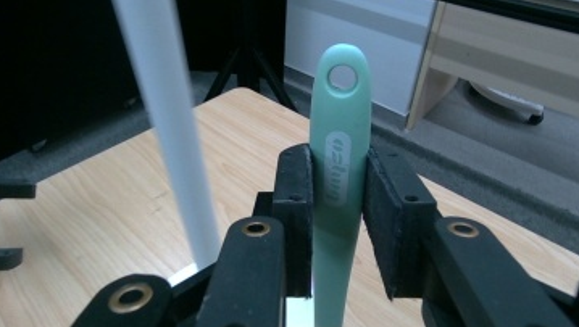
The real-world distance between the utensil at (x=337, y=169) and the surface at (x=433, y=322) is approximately 46 mm.
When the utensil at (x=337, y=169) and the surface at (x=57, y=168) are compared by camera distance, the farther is the surface at (x=57, y=168).
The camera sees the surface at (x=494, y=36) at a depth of 1175 mm.
